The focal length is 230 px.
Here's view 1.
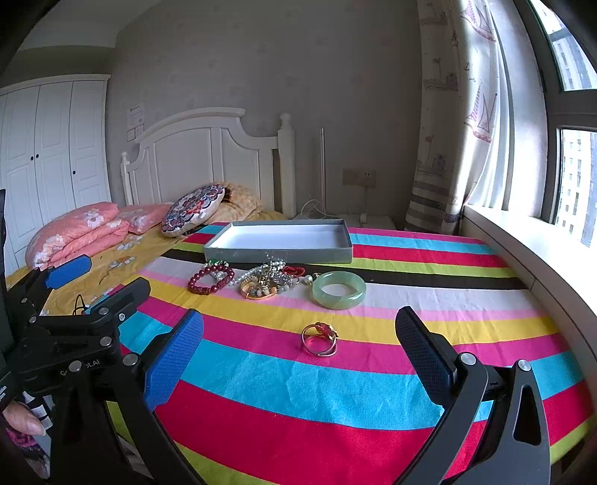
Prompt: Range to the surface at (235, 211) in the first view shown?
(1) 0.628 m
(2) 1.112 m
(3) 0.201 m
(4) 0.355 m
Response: 2

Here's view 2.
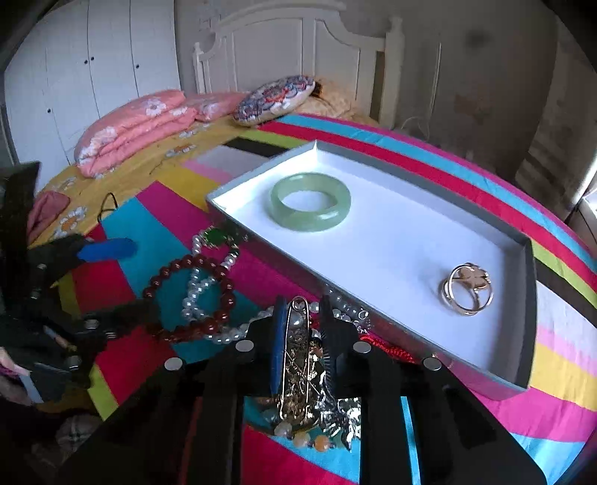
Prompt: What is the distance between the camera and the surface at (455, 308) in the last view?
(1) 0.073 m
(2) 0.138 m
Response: 2

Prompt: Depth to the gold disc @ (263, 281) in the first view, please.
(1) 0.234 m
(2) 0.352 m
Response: 2

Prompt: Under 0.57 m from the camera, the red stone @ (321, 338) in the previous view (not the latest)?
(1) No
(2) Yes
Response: 2

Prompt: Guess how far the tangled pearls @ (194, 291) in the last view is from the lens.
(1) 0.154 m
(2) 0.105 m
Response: 1

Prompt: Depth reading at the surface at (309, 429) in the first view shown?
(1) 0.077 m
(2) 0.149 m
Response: 2

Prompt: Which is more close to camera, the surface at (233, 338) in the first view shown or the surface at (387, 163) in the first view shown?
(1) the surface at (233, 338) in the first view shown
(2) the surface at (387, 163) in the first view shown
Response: 1

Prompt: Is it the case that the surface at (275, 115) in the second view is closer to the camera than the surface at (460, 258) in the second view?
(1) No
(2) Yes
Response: 1

